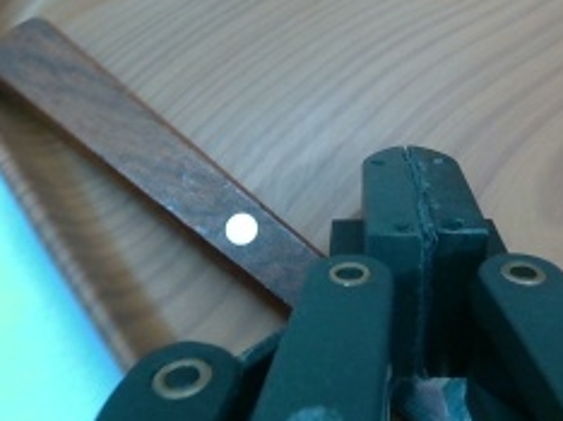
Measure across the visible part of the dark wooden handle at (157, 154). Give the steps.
True size: about 1.3 cm
Opposite edges: (135, 183), (175, 132)
Size in the image = sqrt((175 - 135)^2 + (183 - 132)^2) = 65 px
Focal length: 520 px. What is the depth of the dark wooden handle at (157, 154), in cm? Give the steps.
Depth = focal length * true size / size in the image = 520 * 1.3 / 65 = 10.4 cm
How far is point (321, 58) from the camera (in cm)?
12.6
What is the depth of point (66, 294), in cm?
10.2
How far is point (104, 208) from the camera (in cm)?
10.3
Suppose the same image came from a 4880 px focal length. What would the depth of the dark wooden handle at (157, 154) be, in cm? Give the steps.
Depth = focal length * true size / size in the image = 4880 * 1.3 / 65 = 97.6 cm
